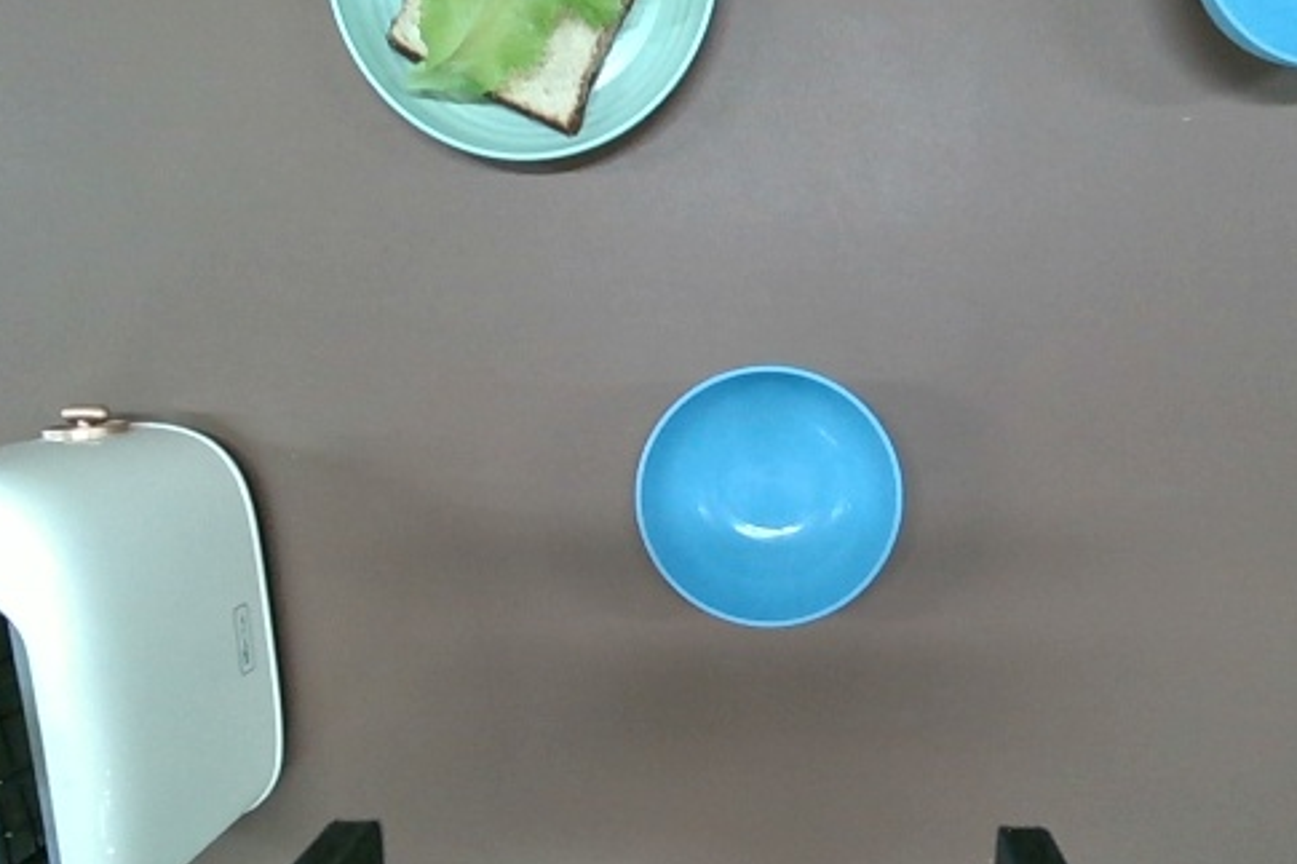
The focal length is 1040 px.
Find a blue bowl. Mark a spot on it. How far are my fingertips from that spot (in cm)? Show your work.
Where the fingertips would meet: at (694, 850), depth: about 16.4 cm
Blue bowl: at (766, 501), depth: about 56.2 cm
Ahead = object depth - fingertip depth = 56.2 - 16.4 = 39.8 cm
Right of the fingertips: about 1.4 cm
Down from the fingertips: about -3.9 cm
Total distance = sqrt(ahead^2 + right^2 + down^2) = sqrt(39.8^2 + 1.4^2 + (-3.9)^2) = 40.0 cm
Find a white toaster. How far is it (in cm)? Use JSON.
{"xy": [84, 600], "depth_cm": 43.1}
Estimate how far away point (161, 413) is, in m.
0.58
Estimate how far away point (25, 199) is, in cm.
56.4
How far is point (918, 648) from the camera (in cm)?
58.5
